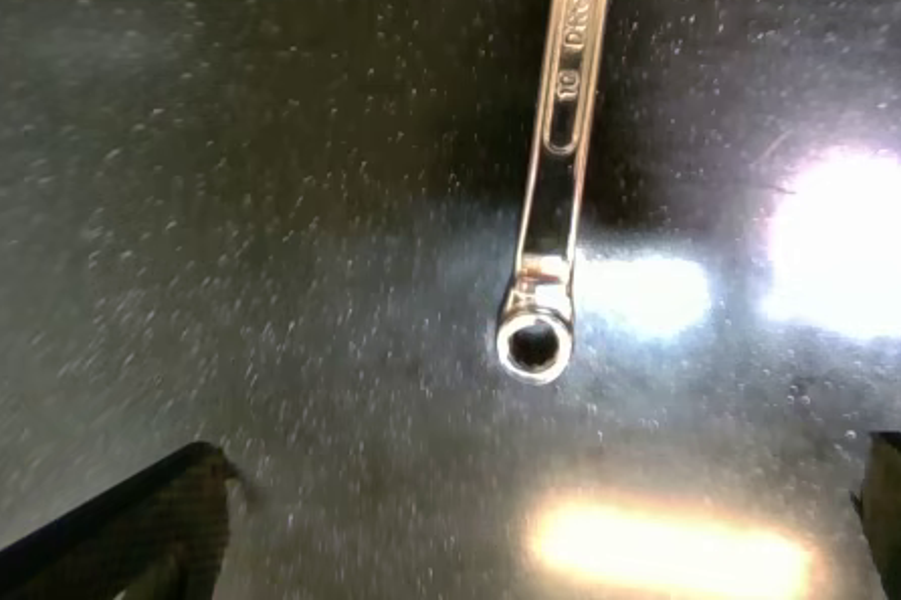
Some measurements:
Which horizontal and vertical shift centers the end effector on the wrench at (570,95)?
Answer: 0.4 centimetres right and 3.7 centimetres up to line up with the wrench at (570,95).
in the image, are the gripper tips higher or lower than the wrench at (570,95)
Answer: In the image, the gripper tips appear lower than the wrench at (570,95).
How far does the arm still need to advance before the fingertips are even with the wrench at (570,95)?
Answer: 7.9 centimetres forward.
